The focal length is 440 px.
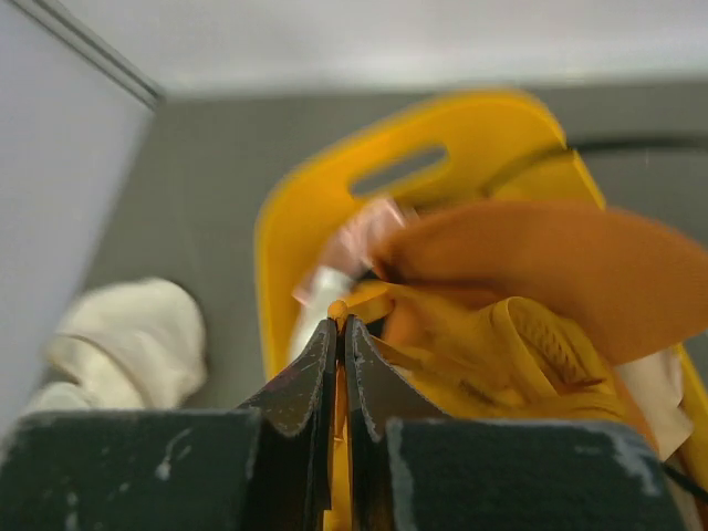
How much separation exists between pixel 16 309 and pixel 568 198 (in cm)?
65.7

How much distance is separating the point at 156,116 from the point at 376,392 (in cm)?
66.7

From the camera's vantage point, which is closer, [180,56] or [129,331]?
[129,331]

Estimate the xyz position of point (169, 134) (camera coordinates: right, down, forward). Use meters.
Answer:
(-0.257, -0.188, 0.601)

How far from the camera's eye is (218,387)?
0.432m

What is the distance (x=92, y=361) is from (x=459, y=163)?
43.2cm

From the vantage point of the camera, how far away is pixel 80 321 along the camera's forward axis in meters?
0.488

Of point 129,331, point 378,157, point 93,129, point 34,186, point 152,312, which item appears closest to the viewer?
point 378,157

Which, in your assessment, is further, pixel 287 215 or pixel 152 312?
pixel 152 312

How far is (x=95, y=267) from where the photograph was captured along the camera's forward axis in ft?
1.891

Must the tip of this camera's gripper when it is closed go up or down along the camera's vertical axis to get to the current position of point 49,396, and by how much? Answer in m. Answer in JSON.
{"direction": "down", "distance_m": 0.131}

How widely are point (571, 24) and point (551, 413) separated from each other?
343mm

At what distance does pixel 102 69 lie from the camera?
0.606 metres

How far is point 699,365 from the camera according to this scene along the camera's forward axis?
280 mm

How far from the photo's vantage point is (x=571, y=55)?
0.385 metres

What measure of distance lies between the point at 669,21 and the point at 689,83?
0.051m

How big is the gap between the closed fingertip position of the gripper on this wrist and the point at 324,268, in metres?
0.160

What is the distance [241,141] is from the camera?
0.532 m

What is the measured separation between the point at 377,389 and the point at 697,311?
0.145 metres

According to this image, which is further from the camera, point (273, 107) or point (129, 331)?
point (273, 107)

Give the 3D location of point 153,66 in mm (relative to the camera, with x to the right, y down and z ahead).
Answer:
(-286, -289, 613)

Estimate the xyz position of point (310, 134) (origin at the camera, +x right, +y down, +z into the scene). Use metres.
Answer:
(-0.049, -0.152, 0.488)

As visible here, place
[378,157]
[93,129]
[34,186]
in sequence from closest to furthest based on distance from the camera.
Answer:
1. [378,157]
2. [34,186]
3. [93,129]

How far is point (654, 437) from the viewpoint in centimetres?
18.0

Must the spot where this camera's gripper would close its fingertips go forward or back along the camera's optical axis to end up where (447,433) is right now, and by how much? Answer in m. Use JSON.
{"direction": "back", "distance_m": 0.116}

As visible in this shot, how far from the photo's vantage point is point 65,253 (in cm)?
60.6

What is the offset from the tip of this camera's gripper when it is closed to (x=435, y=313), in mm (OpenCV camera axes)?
(41, 0, 51)
